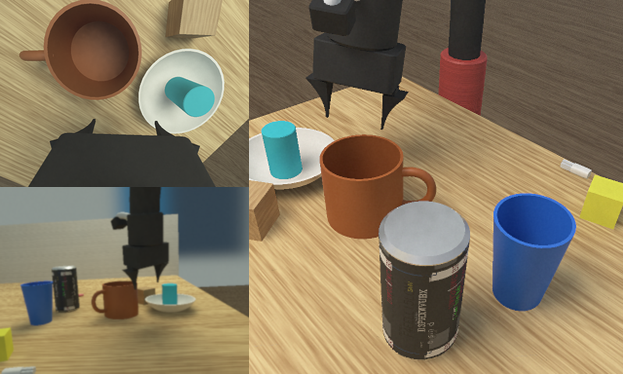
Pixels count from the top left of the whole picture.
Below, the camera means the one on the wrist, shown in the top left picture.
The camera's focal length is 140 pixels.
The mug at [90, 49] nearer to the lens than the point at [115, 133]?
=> Yes.
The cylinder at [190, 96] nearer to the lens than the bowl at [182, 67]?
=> Yes.
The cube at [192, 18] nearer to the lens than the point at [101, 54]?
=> Yes.
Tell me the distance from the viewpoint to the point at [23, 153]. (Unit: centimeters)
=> 23.6 centimeters.
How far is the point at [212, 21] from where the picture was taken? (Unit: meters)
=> 0.159 meters.
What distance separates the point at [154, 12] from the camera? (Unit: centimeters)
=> 19.0 centimeters.
